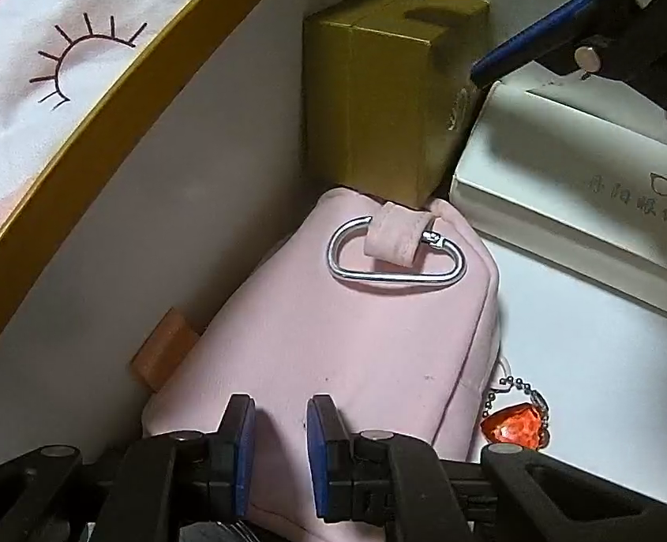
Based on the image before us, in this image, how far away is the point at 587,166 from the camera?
0.594 ft

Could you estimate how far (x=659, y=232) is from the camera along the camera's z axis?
0.548 feet

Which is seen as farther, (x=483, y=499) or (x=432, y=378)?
(x=432, y=378)

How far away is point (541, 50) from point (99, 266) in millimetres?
122

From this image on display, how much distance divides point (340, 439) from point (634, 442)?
0.11 meters

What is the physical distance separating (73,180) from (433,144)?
109mm

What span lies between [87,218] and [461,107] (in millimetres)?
125

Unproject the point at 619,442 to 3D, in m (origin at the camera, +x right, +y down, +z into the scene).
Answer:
(0.089, 0.052, 0.162)

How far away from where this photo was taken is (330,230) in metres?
0.18

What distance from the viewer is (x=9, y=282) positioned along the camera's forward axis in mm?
105

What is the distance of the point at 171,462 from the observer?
0.09 meters

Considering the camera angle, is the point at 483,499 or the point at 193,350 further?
the point at 193,350

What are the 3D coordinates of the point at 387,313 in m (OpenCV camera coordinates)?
(0.015, 0.012, 0.166)

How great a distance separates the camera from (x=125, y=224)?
131 millimetres

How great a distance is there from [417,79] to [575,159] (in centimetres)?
6.3

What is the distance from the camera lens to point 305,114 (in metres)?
0.18

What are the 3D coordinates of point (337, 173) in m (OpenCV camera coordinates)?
(0.001, -0.031, 0.190)

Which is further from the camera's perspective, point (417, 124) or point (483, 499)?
point (417, 124)

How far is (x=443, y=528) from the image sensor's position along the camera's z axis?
0.07 metres

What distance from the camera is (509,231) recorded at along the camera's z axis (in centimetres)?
18.9

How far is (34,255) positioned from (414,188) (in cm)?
11.4
